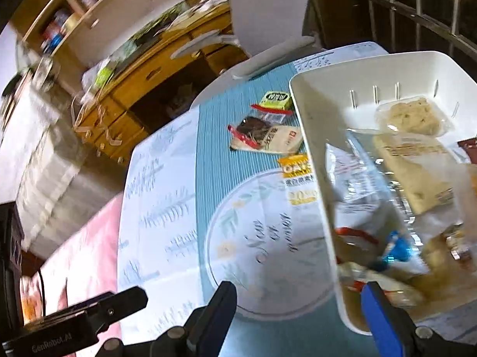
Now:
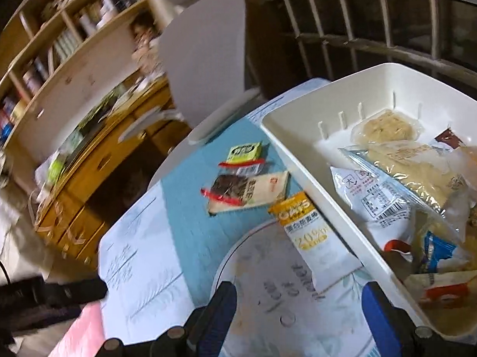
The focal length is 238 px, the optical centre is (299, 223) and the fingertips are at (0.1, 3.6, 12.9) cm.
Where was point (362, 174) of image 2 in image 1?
[352, 158]
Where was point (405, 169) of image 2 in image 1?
[398, 166]
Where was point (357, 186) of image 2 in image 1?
[344, 167]
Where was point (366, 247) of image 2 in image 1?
[323, 224]
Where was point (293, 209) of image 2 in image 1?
[297, 166]
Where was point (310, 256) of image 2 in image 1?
[296, 211]
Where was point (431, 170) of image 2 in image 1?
[428, 175]
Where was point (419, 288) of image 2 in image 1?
[348, 276]
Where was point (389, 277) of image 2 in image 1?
[331, 256]
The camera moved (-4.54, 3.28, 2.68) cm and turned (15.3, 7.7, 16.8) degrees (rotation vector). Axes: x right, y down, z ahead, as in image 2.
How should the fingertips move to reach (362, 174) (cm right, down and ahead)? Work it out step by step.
In image 1: (352, 158)
Lens distortion: small
Without the rotation = (352, 158) rotated by (-15.3, -7.7, -16.8) degrees = (307, 216)
Shift in x = 307 − 362 = -55 px
Pixels from centre = 307 − 299 = 8 px
Depth = (focal length × move right − pixels from centre × move ahead) ÷ shift = (238 × (-4.54) − 8 × 2.68) ÷ (-55) = (-1080.52 − 21.44) ÷ (-55) = -1101.96 ÷ (-55) = 20.0 cm
Right of the camera ≈ 5.5 cm
Down from the camera ≈ -4.3 cm
From the fingertips = (right, down, depth) − fingertips = (5.5, -4.3, 20.0) − (0.1, 3.6, 12.9) = (5.4, -7.9, 7.1) cm
Between the fingers? no
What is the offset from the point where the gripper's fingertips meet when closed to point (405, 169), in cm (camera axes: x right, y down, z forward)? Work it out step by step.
In image 1: (398, 166)
Lens distortion: too large to triangulate
Estimated depth ≈ 19.8 cm
Right of the camera ≈ 9.7 cm
Down from the camera ≈ -5.0 cm
From the fingertips = (right, down, depth) − fingertips = (9.7, -5.0, 19.8) − (0.1, 3.6, 12.9) = (9.6, -8.6, 6.9) cm
Between the fingers? no
